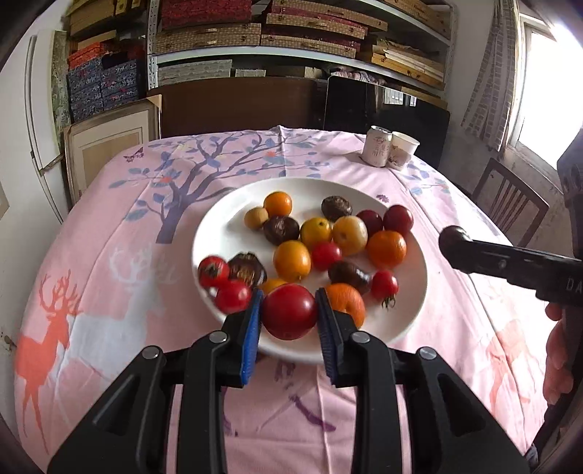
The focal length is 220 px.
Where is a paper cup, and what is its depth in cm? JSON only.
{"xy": [403, 150], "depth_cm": 45.5}
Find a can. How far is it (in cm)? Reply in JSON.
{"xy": [378, 146], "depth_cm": 45.4}
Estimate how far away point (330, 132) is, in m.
0.63
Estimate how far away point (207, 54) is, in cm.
77.3
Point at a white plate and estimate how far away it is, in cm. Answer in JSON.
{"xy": [233, 204], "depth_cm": 27.3}
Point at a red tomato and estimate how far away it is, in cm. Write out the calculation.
Pixel: (289, 312)
Edge pixels: (289, 283), (289, 340)
Apparent size = 340 − 283 = 57 px
True size ≈ 2.9 cm
Distance from the camera = focal length × true size / apparent size = 220 × 2.9 / 57 = 11.2 cm
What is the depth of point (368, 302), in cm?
21.1
